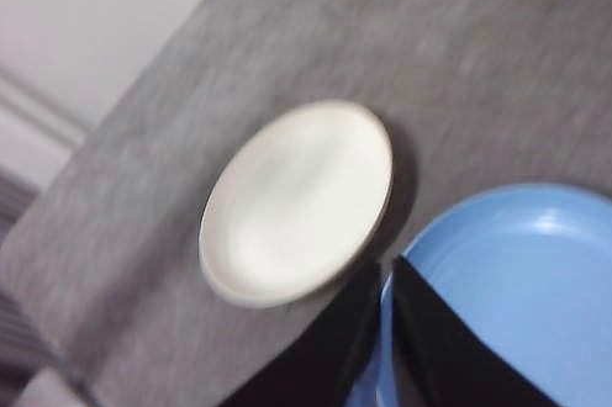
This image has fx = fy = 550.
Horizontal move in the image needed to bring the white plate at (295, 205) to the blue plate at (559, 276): right.
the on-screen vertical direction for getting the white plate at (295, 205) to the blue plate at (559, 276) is down
